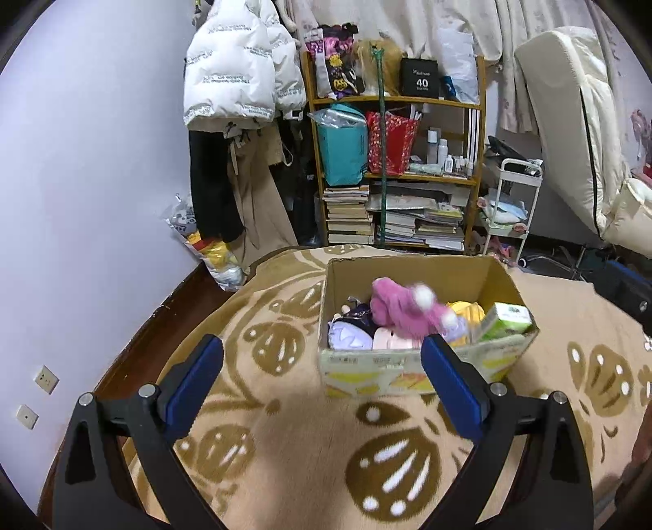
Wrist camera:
**Question:** The white trolley located at (x=514, y=204) is less than 60 cm from camera, true? Write 1 for yes and 0 for no.
**Answer:** 0

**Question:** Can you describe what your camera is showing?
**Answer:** I see my open gripper jaws facing an open box of small items, including a pink fuzzy toy, on a tan blanket with brown patterns, with a cluttered shelf and hanging clothes behind it.

**Question:** distance from camera to the white puffer jacket located at (x=241, y=69) (centimeters)?
**Answer:** 52.2 cm.

**Question:** How much distance separates the camera from the pink plush toy located at (x=401, y=312) (centimeters)?
**Answer:** 27.3 cm.

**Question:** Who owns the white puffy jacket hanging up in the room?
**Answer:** I can't tell from the photo who the jacket belongs to.

**Question:** Distance from camera: which is greater, the wooden shelf located at (x=428, y=178) or the green-white tissue pack located at (x=507, y=320)?
**Answer:** The wooden shelf.

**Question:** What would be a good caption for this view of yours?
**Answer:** A gripper reaches toward a box of odds and ends in a cluttered room.

